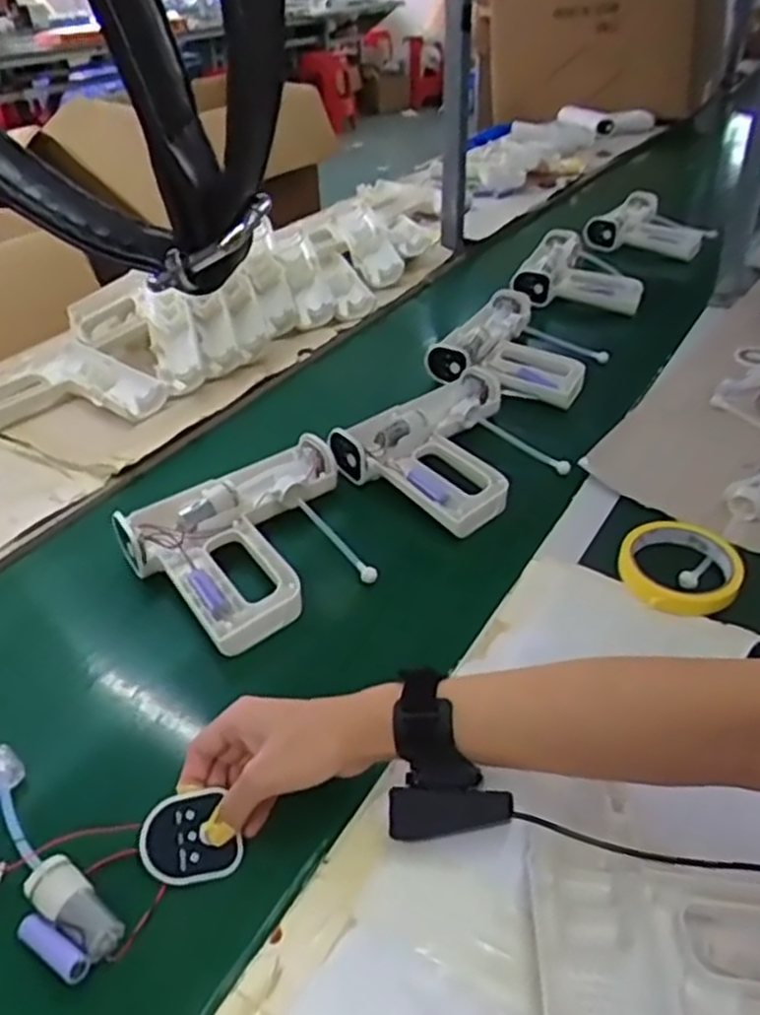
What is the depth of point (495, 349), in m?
0.931
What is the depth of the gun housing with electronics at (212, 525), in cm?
67.8
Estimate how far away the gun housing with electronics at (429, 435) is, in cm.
78.6
